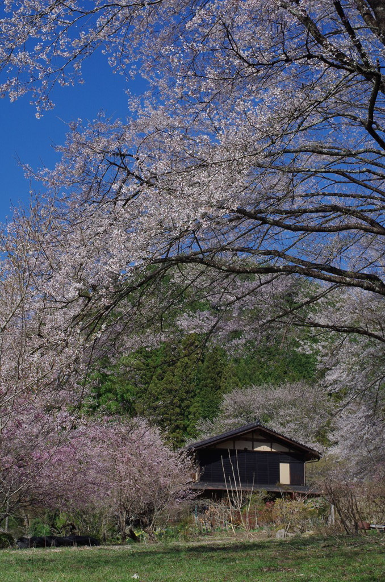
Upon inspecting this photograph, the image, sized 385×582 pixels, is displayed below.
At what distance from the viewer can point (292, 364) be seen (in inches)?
1227

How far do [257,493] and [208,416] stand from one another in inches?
473

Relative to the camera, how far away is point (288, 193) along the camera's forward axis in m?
5.15

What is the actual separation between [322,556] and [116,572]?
9.73 ft

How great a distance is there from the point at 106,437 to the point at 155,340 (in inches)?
318

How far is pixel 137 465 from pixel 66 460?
1853mm

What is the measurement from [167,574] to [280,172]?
5150mm

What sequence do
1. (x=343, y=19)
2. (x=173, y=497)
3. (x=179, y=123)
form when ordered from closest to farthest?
(x=343, y=19) < (x=179, y=123) < (x=173, y=497)

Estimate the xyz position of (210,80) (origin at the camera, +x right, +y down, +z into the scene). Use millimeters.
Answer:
(189, -2160, 5254)

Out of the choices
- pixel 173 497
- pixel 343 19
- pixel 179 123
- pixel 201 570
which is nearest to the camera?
pixel 343 19

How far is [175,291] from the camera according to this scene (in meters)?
6.01

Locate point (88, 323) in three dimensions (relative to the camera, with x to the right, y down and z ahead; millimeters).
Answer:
(-1029, 324, 5082)

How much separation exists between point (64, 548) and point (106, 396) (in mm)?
13359

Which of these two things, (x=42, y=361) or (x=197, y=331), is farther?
(x=197, y=331)

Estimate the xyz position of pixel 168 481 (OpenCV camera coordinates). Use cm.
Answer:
(-65, 511, 1378)

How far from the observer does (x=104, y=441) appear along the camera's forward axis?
14.2m

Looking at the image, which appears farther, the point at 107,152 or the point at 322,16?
the point at 107,152

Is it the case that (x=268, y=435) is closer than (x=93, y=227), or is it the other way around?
(x=93, y=227)

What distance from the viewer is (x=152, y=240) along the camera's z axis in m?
4.87

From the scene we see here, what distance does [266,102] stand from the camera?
16.0 ft

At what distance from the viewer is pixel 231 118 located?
16.3ft

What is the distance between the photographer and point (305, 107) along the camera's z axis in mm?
4551

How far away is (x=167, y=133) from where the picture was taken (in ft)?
18.6
